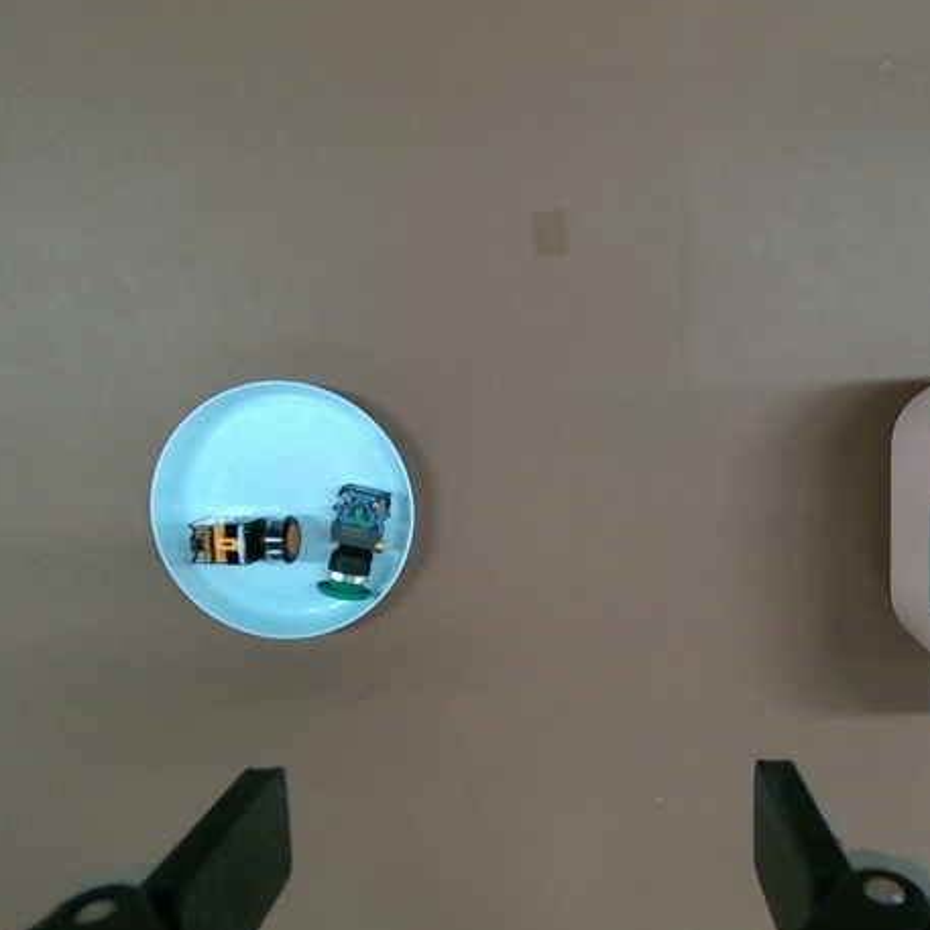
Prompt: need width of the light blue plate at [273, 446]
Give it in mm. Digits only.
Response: 183

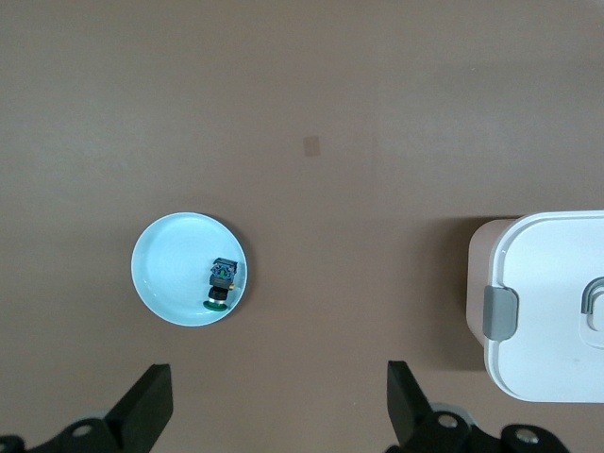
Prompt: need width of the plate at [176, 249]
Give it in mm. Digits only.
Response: 183

